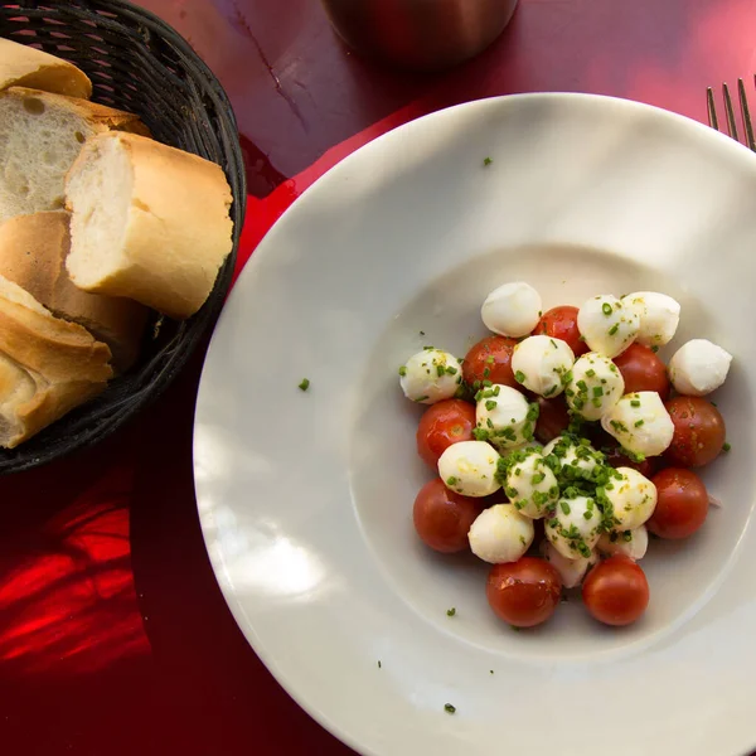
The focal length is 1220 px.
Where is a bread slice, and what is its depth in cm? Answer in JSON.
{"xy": [148, 222], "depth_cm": 40.7}
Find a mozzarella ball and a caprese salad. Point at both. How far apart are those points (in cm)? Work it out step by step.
Mozzarella ball: at (640, 423), depth ≈ 42.4 cm
Caprese salad: at (566, 447), depth ≈ 43.0 cm
Offset in the image plane ≈ 2.6 cm
Depth offset = 43.0 - 42.4 = 0.6 cm
Distance = sqrt(offset in the image plane^2 + depth offset^2) = sqrt(2.6^2 + 0.6^2) = 2.7 cm
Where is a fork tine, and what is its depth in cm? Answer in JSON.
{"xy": [730, 112], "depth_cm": 45.8}
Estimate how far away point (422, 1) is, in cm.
43.3
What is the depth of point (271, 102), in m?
0.50
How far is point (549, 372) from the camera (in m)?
0.43
